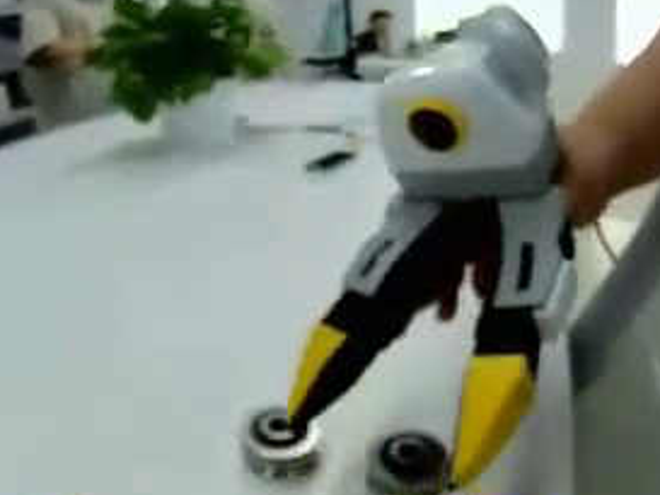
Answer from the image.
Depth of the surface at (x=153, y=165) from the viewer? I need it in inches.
32.5 in
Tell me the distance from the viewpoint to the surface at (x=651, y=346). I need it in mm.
300 mm
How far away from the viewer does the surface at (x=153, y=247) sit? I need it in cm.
51.7 cm
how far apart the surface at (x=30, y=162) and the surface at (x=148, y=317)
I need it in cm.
73.7 cm
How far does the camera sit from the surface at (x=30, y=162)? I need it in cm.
91.2 cm
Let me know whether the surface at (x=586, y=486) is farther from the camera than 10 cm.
yes
